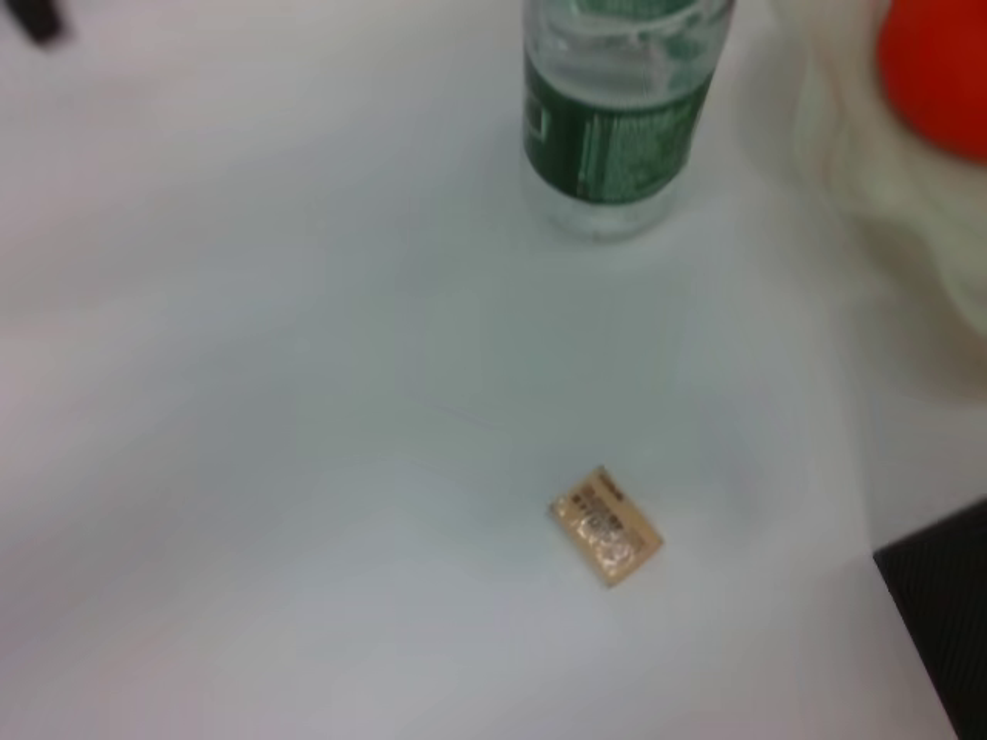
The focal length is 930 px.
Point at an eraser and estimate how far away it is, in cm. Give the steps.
Pixel: (605, 526)
Edges: (575, 487), (638, 568)
Apparent size = √((638 - 575)² + (568 - 487)²) = 103 px
Physical size ≈ 3.1 cm
Distance from the camera = focal length × physical size / apparent size = 930 × 3.1 / 103 = 28.0 cm
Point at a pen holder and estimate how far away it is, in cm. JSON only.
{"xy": [944, 618], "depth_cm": 26.8}
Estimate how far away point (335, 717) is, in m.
0.285
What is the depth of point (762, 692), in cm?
28.7
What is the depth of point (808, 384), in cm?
32.3
